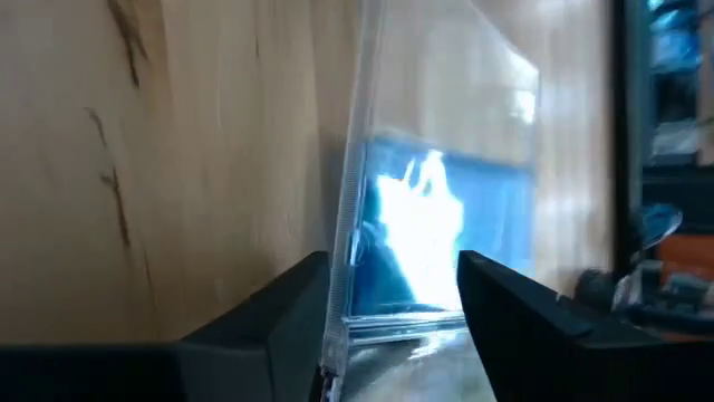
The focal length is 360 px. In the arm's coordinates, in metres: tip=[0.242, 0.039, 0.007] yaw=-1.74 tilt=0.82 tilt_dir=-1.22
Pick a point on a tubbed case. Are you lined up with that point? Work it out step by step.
Tubbed case: at (437, 194)
Where the gripper would land if it went straight down: (351, 256)
Error right in the picture ~ 0.052 m
Error up in the picture ~ 0.023 m
Picture right, in the arm's axes = (cos(yaw), sin(yaw)) = (cos(-1.74), sin(-1.74)) = (-0.168, -0.986)
Picture up, in the arm's axes = (-sin(yaw), cos(yaw)) = (0.986, -0.168)
Move = error right * picture right + error up * picture up = 0.052 * (-0.168, -0.986) + 0.023 * (0.986, -0.168) = (0.014, -0.055) m
New position = tip + move = (0.242, 0.039) + (0.014, -0.055) = (0.256, -0.016) m
Length of the move = sqrt(0.014**2 + (-0.055)**2) = 0.057 m
Lined up (within 0.02 m)? 0.057 >= 0.02, so no
